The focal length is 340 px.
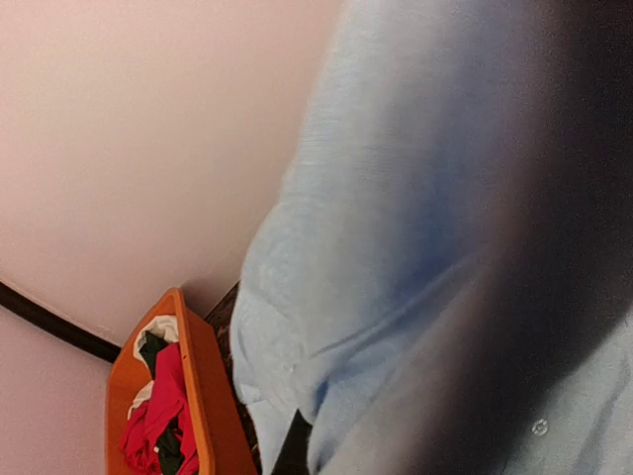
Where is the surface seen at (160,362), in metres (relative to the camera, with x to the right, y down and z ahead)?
(-0.229, 0.192, 0.471)

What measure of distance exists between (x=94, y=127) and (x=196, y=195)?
20.9 centimetres

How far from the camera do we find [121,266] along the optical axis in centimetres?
55.5

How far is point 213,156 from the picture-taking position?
534mm

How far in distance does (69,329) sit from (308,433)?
69.0cm

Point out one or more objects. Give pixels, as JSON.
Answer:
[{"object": "fabric", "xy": [386, 198]}]

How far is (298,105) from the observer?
0.543 m

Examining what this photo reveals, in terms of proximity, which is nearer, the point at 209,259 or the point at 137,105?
the point at 137,105

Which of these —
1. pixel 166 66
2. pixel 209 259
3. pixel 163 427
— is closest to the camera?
pixel 163 427

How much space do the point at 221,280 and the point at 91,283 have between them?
25.7 cm

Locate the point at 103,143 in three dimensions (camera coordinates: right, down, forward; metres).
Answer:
(-0.324, -0.150, 0.455)

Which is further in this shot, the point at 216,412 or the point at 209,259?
the point at 209,259

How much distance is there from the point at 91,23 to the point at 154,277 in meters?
0.456

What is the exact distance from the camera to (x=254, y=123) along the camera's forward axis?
1.749 ft

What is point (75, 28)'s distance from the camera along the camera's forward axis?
1.169 feet

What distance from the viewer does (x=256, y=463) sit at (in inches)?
14.00

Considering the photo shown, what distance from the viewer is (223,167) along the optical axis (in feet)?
1.794

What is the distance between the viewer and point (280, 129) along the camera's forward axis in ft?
1.814
